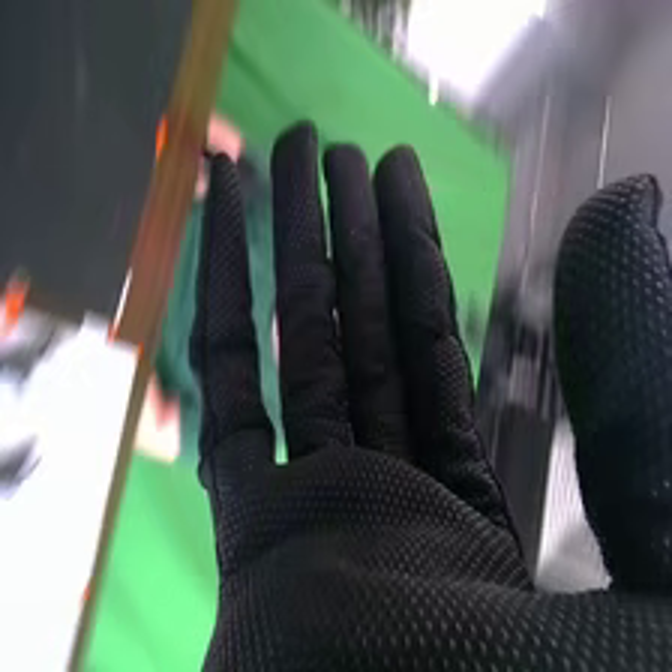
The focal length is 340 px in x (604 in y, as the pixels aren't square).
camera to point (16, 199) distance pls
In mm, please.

180 mm.

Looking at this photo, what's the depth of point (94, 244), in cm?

25.8 cm.

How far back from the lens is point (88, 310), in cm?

26.3 cm.

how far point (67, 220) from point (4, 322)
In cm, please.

5.5 cm.

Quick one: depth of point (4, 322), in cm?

18.3 cm.

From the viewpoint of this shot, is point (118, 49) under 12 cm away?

No.

